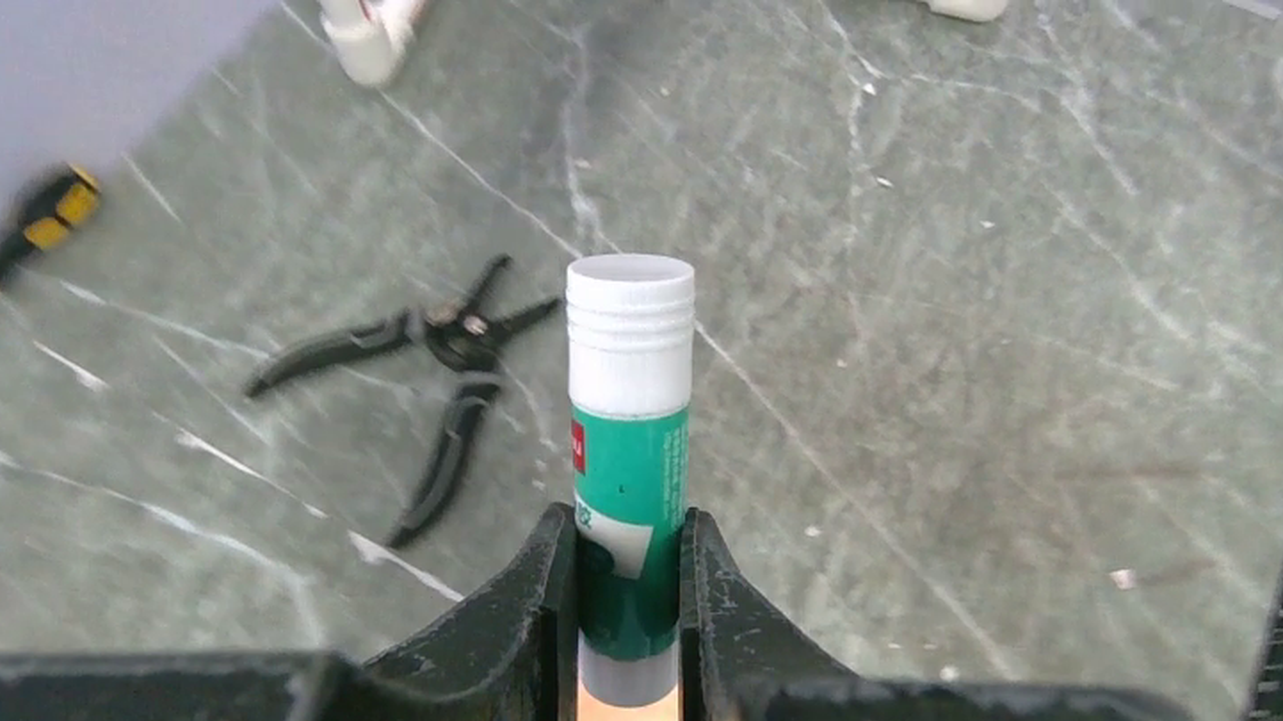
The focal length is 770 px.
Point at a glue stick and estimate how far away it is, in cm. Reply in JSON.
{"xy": [629, 292], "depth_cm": 10.0}
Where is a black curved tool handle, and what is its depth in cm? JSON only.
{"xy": [477, 390], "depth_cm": 41.4}
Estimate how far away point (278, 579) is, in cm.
38.9
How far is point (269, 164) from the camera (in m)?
0.477
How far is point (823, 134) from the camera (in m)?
0.490
